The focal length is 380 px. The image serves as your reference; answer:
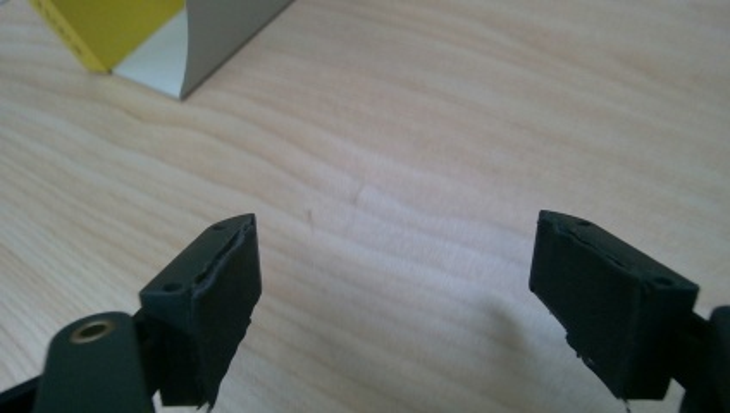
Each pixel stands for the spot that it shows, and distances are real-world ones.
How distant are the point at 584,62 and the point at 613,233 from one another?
8.8cm

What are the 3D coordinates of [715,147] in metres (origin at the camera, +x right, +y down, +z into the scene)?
(0.133, -0.022, 0.141)

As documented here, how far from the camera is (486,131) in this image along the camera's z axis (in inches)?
6.00

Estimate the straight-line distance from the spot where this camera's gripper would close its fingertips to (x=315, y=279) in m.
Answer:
0.033

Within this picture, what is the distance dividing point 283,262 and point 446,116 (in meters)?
0.090

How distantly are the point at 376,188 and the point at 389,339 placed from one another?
55 mm

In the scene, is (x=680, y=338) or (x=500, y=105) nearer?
(x=680, y=338)

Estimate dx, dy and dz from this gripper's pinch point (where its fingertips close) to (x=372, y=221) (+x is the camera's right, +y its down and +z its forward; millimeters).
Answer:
(-6, -1, 23)

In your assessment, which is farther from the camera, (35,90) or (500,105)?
(35,90)

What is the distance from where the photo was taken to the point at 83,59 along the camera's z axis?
180 mm

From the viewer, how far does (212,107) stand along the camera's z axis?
0.171 metres

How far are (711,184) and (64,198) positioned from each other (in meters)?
0.247

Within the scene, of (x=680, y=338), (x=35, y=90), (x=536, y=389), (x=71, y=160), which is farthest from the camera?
(x=35, y=90)

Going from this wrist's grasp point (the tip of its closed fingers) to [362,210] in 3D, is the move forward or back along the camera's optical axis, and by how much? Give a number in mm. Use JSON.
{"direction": "forward", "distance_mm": 25}

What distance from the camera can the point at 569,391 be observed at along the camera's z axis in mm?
103

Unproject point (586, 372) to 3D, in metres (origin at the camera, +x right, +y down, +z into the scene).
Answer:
(0.063, 0.047, 0.105)

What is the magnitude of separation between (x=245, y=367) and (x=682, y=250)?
14.4cm

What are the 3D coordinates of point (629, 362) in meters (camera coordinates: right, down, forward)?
(0.047, 0.028, 0.065)

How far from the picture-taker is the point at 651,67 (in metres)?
0.165

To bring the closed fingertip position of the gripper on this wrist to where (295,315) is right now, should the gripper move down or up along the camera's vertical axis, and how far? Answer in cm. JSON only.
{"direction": "down", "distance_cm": 2.8}

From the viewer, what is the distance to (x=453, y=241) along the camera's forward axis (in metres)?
0.129

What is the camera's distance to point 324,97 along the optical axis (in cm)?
16.9

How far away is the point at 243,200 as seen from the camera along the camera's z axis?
14.4 centimetres

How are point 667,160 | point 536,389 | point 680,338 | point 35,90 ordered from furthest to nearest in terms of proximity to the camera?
1. point 35,90
2. point 667,160
3. point 536,389
4. point 680,338

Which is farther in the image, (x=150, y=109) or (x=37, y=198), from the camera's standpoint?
(x=150, y=109)

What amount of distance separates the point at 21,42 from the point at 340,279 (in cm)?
23.6

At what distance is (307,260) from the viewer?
129 millimetres
